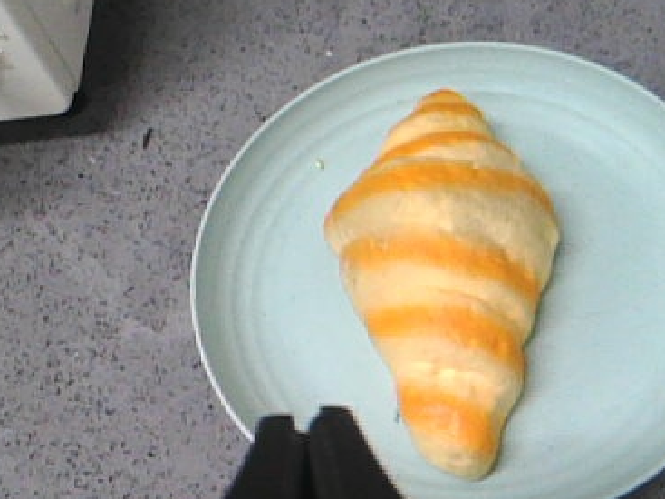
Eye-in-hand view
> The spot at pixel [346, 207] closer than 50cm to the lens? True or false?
True
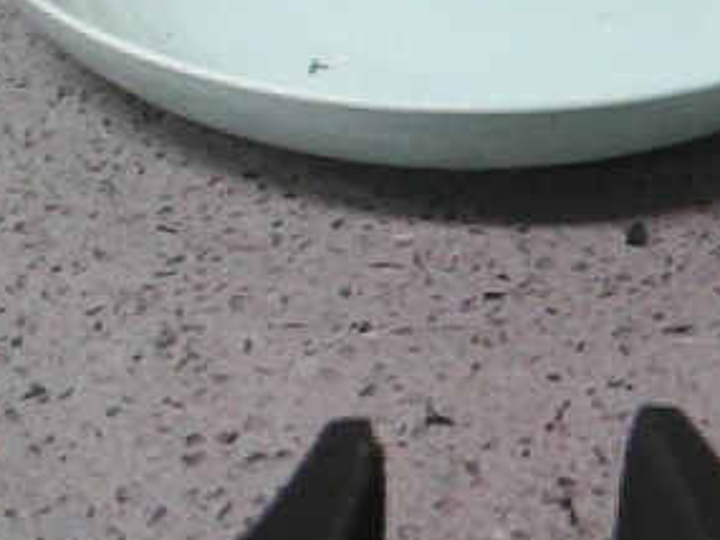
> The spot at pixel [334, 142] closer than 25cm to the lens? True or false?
True
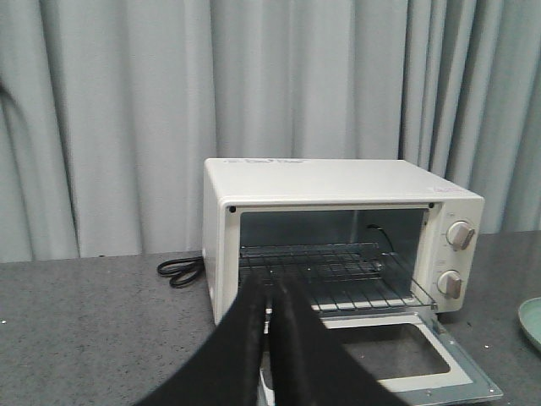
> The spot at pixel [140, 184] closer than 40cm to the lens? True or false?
False
